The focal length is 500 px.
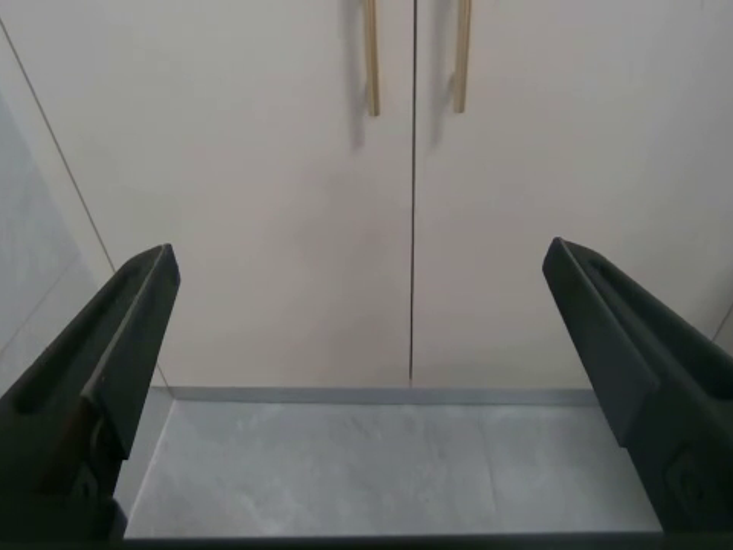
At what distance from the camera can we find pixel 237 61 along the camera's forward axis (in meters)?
0.487

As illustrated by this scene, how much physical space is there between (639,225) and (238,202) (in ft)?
1.583

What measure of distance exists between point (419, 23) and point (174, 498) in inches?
30.42

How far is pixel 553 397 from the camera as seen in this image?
0.908 m

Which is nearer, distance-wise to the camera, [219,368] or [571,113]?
[571,113]

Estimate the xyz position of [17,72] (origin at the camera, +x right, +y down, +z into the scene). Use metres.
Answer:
(-0.363, -0.211, 0.486)

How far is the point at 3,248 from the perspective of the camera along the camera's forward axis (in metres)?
0.504

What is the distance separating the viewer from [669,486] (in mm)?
85

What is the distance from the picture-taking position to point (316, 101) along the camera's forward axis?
516mm

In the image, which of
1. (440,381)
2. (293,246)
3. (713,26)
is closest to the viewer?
(713,26)

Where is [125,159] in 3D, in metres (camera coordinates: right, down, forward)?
(-0.278, -0.133, 0.552)

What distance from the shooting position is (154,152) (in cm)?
54.7

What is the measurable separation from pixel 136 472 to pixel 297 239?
508 millimetres

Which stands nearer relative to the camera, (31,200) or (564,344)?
(31,200)

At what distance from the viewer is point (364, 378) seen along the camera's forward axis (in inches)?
32.00

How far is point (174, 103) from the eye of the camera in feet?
1.681

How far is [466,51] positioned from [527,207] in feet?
0.678

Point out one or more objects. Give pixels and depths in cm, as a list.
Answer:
- cupboard doors (413, 184): 58.3 cm
